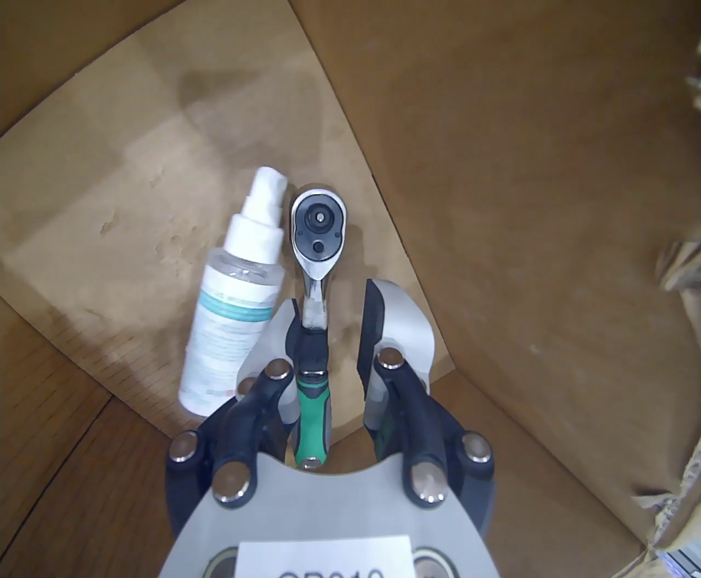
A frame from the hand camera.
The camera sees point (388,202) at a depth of 16.0 cm.
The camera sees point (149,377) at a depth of 17.0 cm.
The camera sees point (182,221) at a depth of 14.4 cm.
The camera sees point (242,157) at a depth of 14.0 cm.
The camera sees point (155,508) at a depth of 15.5 cm.
